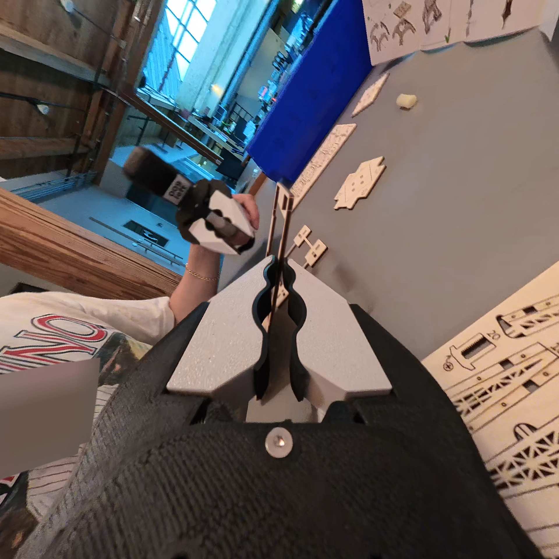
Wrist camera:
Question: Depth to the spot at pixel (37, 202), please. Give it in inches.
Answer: The depth is 134.5 inches.

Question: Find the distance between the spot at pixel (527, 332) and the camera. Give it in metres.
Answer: Depth: 0.084 metres.

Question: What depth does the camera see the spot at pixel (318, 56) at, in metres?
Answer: Roughly 0.370 metres from the viewpoint.

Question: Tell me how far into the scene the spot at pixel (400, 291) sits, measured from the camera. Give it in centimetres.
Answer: Depth: 14.0 centimetres.

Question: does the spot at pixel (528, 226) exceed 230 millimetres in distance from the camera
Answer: nope

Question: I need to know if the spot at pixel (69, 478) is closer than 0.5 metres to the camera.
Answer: yep

